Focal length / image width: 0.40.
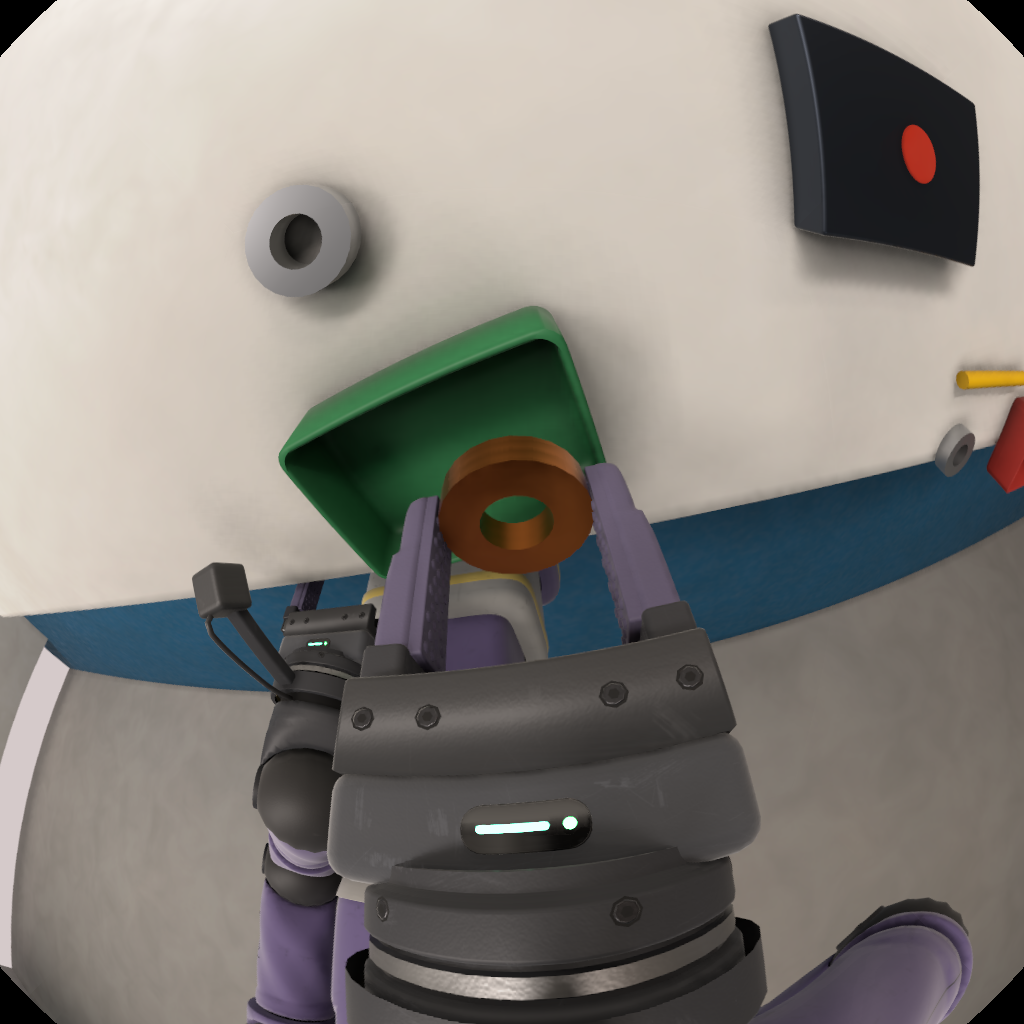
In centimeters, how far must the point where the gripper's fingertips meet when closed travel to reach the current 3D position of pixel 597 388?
6.4

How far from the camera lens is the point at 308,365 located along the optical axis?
0.473ft

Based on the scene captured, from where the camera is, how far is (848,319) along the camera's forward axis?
13.1cm

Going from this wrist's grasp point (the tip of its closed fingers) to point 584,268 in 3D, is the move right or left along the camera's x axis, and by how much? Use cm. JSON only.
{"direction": "right", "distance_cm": 2.4}

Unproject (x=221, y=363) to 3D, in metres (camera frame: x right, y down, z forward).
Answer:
(-0.123, -0.063, 0.137)

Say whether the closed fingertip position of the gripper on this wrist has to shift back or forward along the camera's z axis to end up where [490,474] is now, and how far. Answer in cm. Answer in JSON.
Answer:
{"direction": "back", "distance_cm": 2.2}

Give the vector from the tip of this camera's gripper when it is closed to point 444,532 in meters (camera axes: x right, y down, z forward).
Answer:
(-0.021, 0.010, -0.009)

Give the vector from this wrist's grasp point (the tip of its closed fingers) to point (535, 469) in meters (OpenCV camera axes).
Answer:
(0.005, -0.007, -0.023)

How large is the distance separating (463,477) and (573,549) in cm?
4.4

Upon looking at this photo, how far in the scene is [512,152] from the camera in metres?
0.097

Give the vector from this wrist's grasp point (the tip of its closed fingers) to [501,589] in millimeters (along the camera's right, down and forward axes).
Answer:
(-12, 83, 285)

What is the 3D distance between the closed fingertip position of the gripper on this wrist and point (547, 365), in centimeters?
5.6

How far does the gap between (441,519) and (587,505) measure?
0.042 m

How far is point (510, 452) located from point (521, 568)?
4.3 cm

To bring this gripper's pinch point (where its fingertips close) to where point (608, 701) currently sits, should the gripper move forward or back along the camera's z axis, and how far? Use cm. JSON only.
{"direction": "back", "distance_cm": 7.0}

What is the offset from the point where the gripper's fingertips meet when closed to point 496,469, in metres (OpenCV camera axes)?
(-0.005, -0.007, -0.023)

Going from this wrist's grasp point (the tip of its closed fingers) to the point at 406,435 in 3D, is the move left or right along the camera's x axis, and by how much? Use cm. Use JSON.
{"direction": "left", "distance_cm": 4.5}

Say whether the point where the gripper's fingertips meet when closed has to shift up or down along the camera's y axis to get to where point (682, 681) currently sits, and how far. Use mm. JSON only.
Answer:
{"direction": "down", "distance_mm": 31}

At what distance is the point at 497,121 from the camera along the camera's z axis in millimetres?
89

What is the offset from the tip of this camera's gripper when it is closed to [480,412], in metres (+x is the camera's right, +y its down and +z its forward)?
(-0.014, -0.036, 0.031)
